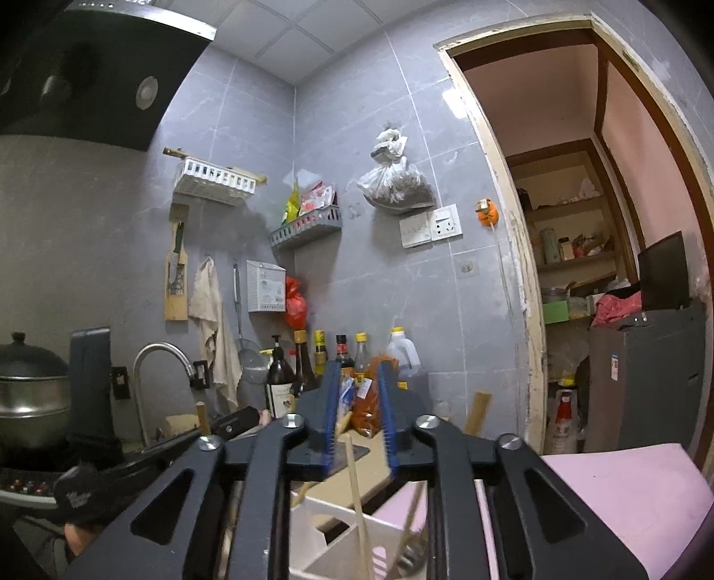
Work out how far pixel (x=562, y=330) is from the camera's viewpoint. 1420 mm
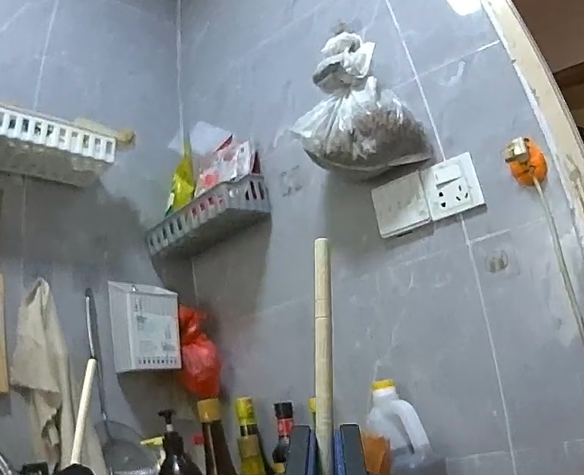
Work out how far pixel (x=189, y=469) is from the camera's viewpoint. 661 mm
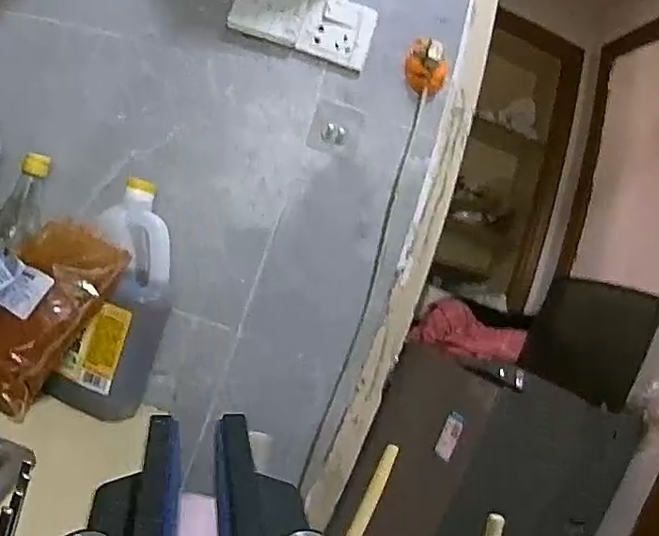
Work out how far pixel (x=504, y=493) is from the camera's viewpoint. 1134 mm
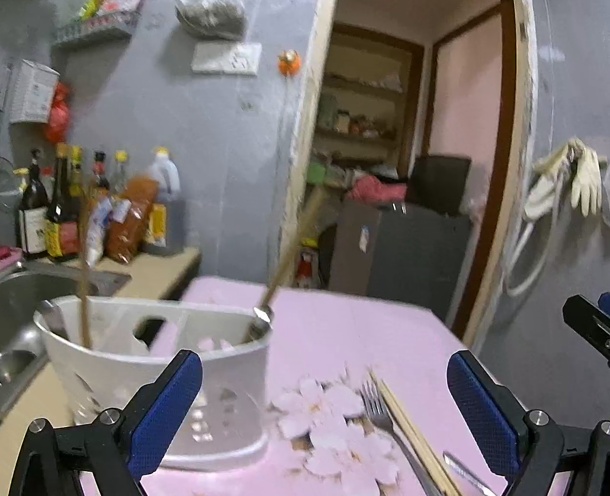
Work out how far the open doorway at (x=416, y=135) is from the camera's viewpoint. 1855 mm
